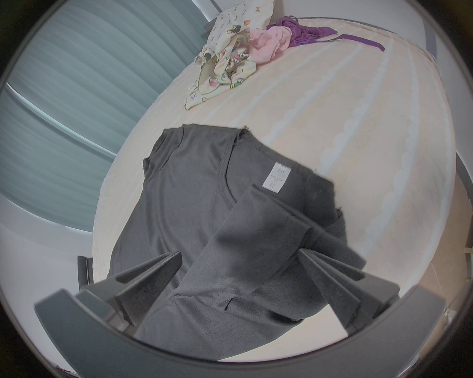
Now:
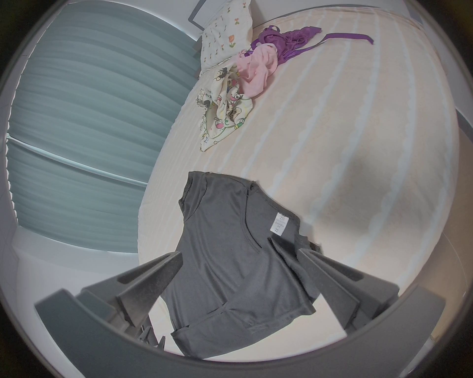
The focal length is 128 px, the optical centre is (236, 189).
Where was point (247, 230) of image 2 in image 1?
[227, 187]
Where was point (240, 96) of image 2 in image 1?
[246, 56]
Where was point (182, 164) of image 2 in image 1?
[159, 125]
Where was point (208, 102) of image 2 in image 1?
[209, 55]
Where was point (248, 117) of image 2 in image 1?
[248, 79]
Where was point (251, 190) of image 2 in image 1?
[241, 138]
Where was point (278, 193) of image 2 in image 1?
[278, 141]
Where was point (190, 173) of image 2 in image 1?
[165, 130]
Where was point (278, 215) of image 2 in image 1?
[276, 166]
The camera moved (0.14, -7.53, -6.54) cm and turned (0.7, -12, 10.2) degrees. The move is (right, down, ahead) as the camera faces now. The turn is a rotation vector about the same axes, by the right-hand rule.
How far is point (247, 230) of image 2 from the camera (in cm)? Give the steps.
Match in image 1: (227, 187)
Lens distortion: small
Without the rotation = (227, 187) rotated by (-0.7, 12, -10.2) degrees = (254, 188)
Shift in y = 188 - 230 = -42 px
Pixels from centre = 188 - 189 = -1 px
Depth = (focal length * move down - pixels from centre * move ahead) / shift = (128 * (-7.53) - (-1) * (-6.54)) / (-42) = (-963.84 - 6.54) / (-42) = -970.38 / (-42) = 23.1 cm
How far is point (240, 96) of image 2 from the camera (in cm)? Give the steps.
Match in image 1: (246, 56)
Lens distortion: too large to triangulate
Depth ≈ 27.5 cm
